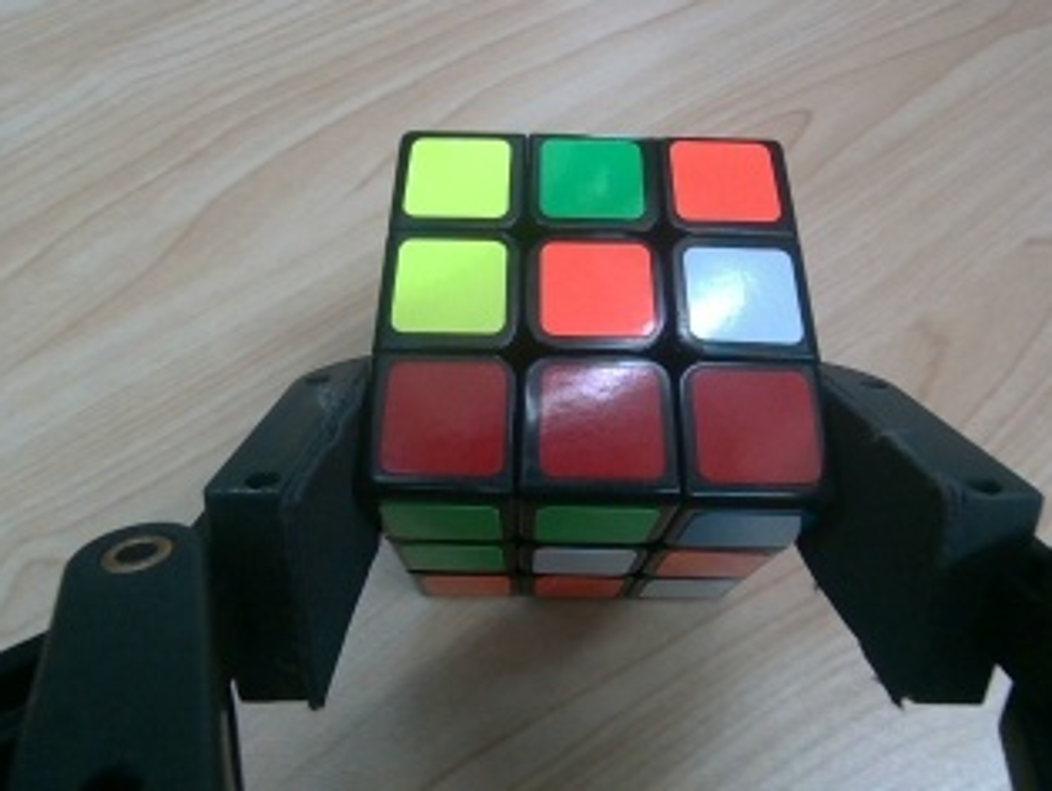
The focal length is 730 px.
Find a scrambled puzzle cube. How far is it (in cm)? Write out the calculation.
Pixel: (594, 460)
Edges: (378, 362), (813, 369)
Size in pixels = √((813 − 378)² + (369 − 362)²) = 435 px
Actual size ≈ 4.7 cm
Distance = focal length × actual size / size in pixels = 730 × 4.7 / 435 = 7.9 cm
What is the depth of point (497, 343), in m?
0.079
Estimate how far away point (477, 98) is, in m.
0.187
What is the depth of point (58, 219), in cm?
16.9
